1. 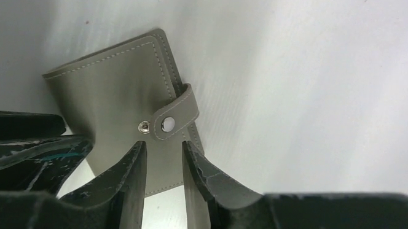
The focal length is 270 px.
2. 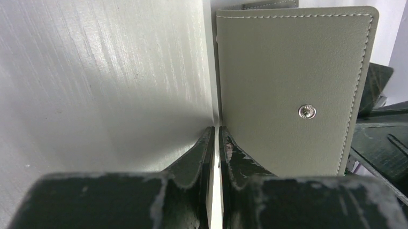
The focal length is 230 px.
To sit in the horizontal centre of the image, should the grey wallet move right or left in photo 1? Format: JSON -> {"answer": "right"}
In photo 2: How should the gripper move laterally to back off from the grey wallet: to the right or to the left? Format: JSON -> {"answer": "left"}
